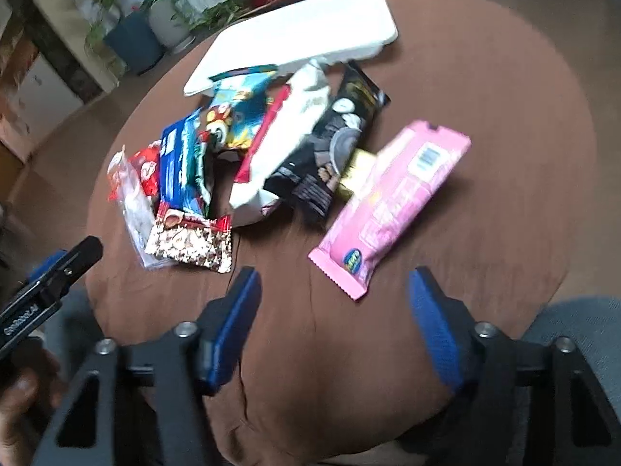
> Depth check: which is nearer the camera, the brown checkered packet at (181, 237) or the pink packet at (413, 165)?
It's the pink packet.
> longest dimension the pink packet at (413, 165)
Estimated 12.6 centimeters.
